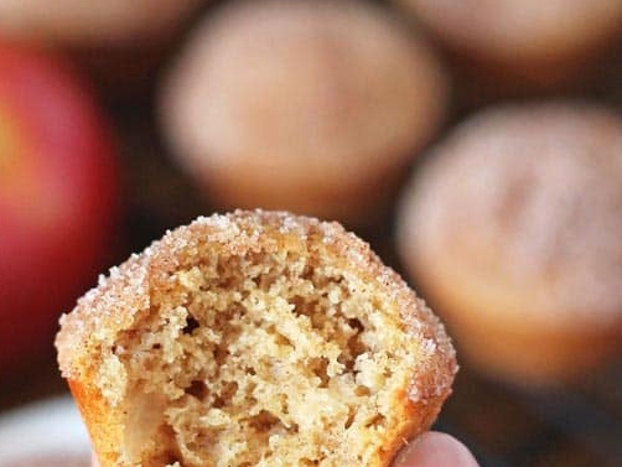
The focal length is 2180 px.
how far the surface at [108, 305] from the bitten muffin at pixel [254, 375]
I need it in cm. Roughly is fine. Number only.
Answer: 2
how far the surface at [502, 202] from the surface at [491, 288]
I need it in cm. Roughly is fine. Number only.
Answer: 2
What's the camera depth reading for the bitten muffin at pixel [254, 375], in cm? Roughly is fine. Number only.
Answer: 28
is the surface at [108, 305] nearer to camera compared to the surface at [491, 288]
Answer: yes
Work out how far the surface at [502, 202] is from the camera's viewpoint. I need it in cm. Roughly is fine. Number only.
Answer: 42
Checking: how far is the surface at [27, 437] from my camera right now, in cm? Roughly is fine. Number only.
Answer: 40
